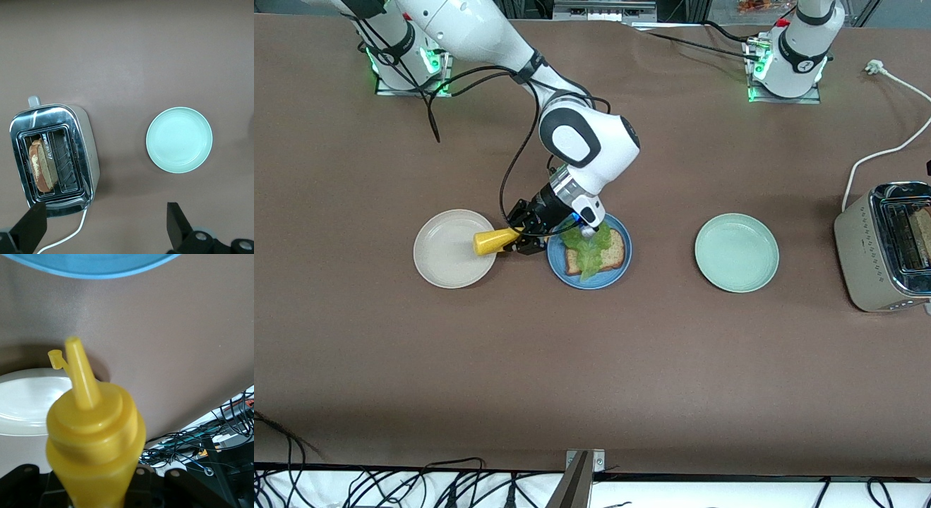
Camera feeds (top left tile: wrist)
[request] Tool tip moves 10 cm along its heading. Still short of the toaster at pixel (83, 153) afterwards? (yes/no)
[reply] Yes
[request] Lateral shift needed to align the end effector with the toaster at pixel (83, 153)?
[reply] Left 6.9 cm
